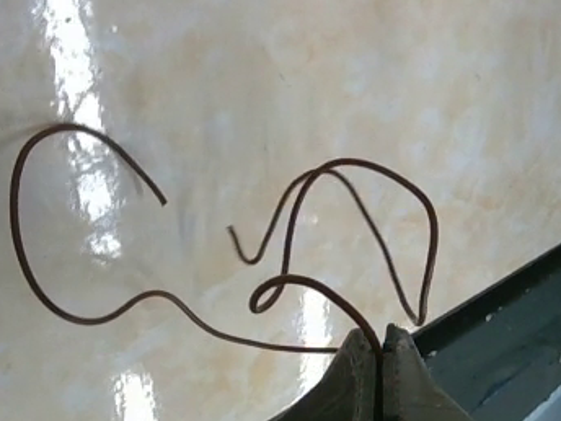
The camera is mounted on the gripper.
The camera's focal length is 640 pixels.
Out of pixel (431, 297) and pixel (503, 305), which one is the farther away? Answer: pixel (503, 305)
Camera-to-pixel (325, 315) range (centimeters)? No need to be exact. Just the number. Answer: 27
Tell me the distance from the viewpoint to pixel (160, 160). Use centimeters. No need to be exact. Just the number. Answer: 20
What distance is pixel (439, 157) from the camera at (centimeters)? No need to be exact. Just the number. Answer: 29
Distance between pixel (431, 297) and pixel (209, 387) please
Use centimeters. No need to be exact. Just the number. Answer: 14
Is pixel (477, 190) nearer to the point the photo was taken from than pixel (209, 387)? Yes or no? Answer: No.
